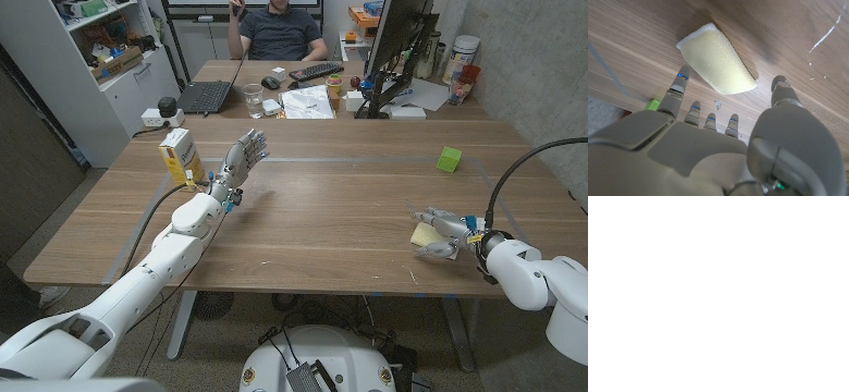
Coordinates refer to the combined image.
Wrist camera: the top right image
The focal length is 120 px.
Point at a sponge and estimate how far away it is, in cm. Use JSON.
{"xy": [717, 60], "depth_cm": 15.3}
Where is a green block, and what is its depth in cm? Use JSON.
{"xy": [653, 103], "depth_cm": 36.7}
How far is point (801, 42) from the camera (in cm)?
12.8
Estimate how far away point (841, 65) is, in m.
0.137
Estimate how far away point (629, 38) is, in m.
0.185
